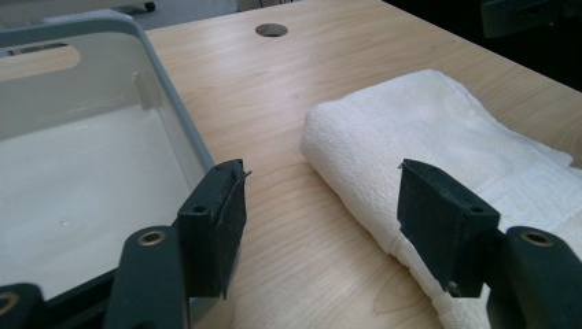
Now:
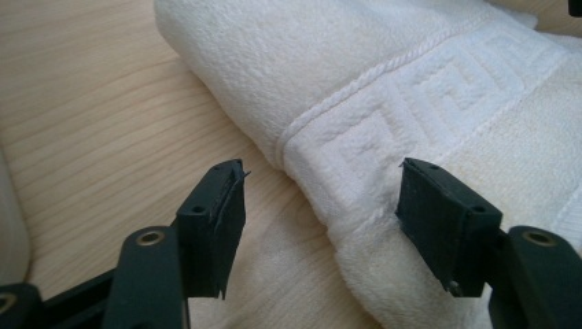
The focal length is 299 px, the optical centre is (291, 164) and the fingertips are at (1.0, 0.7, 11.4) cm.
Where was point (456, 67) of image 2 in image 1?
[510, 199]
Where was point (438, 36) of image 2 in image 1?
[497, 175]
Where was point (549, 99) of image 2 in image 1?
[580, 226]
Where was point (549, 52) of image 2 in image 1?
[579, 191]
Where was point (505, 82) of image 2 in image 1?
[547, 212]
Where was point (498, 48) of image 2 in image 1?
[541, 186]
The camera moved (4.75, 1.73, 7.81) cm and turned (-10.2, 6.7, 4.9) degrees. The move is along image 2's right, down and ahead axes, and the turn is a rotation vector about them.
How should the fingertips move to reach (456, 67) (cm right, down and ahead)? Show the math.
Match in image 1: (510, 199)
Lens distortion: small
Corrected for the turn = (510, 199) rotated by (10.2, -6.7, -4.9) degrees = (460, 129)
Shift in y = 129 - 67 = 62 px
Pixels from centre = 129 - 164 = -35 px
Depth = (focal length × move down - pixels from centre × move ahead) / shift = (299 × 1.73 - (-35) × 7.81) / 62 = (517.27 - (-273.35)) / 62 = 790.62 / 62 = 12.8 cm
Right of the camera = (x - centre x) × depth / focal length = (456 - 291) × 12.8 / 299 = 7.1 cm
Down from the camera = (y - centre y) × depth / focal length = (67 - 164) × 12.8 / 299 = -4.2 cm
Offset = (right, down, depth) - fingertips = (7.1, -4.2, 12.8) - (1.0, 0.7, 11.4) = (6.1, -4.9, 1.4) cm
Between the fingers? no
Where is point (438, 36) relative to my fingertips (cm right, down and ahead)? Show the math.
Match in image 1: (497, 175)
Lens distortion: small
Corrected for the turn = (497, 175) rotated by (10.2, -6.7, -4.9) degrees = (449, 107)
Shift in y = 107 - 36 = 71 px
Pixels from centre = 107 - 164 = -57 px
Depth = (focal length × move down - pixels from centre × move ahead) / shift = (299 × 1.73 - (-57) × 7.81) / 71 = (517.27 - (-445.17)) / 71 = 962.44 / 71 = 13.6 cm
Right of the camera = (x - centre x) × depth / focal length = (438 - 291) × 13.6 / 299 = 6.7 cm
Down from the camera = (y - centre y) × depth / focal length = (36 - 164) × 13.6 / 299 = -5.8 cm
Offset = (right, down, depth) - fingertips = (6.7, -5.8, 13.6) - (1.0, 0.7, 11.4) = (5.7, -6.5, 2.2) cm
Between the fingers? no
